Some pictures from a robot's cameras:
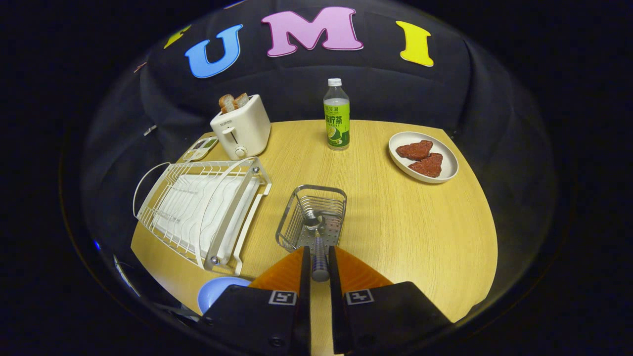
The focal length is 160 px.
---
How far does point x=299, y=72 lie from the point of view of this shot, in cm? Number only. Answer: 46
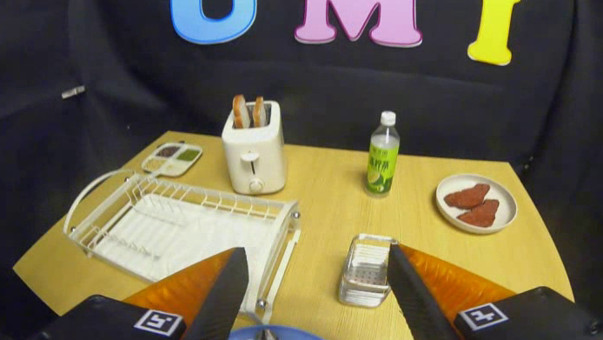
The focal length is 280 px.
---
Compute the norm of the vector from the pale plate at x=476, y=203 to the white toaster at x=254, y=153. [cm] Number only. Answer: 50
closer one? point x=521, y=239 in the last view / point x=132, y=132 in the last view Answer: point x=521, y=239 in the last view
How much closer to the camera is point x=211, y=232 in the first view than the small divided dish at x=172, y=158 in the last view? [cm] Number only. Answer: 50
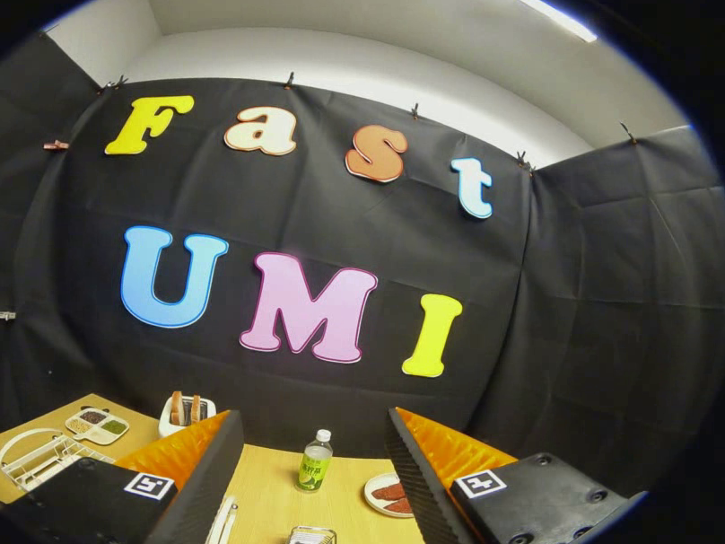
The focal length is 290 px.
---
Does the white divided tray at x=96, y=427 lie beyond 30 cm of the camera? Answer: Yep.
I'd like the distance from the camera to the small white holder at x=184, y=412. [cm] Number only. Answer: 49
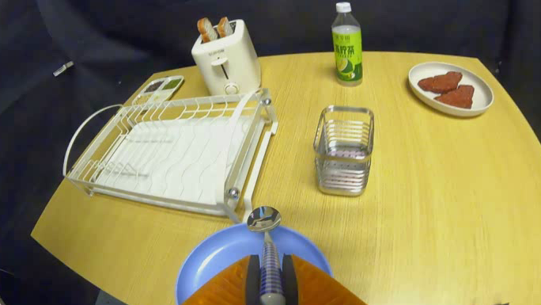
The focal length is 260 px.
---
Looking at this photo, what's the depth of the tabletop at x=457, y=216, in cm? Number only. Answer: 27
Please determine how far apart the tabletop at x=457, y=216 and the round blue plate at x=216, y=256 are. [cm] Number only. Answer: 33
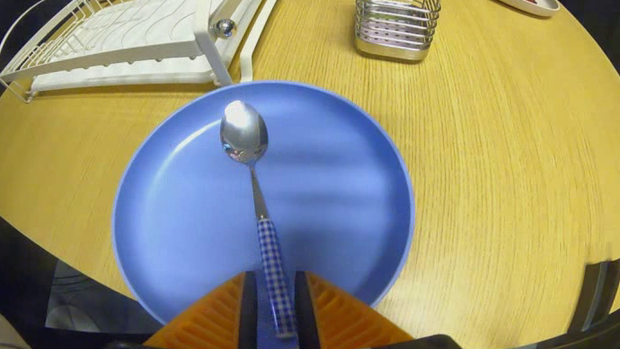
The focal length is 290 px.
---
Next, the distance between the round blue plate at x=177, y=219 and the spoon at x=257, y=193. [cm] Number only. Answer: 6
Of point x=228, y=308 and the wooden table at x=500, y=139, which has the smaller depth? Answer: point x=228, y=308
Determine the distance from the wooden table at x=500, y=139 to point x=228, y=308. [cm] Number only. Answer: 22
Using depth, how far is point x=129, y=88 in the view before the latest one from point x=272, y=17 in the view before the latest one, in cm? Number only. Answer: 76
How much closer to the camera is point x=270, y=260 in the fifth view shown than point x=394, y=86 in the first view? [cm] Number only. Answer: 32
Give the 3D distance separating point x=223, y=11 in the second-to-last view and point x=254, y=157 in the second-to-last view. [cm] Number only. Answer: 60
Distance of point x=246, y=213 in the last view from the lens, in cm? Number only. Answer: 18
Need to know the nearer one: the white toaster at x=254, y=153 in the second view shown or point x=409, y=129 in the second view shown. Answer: white toaster at x=254, y=153 in the second view shown
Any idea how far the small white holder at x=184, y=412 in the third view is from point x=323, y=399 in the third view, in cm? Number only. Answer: 42
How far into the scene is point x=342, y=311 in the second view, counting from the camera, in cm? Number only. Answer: 38
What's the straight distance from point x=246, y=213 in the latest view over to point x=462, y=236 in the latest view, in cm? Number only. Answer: 14
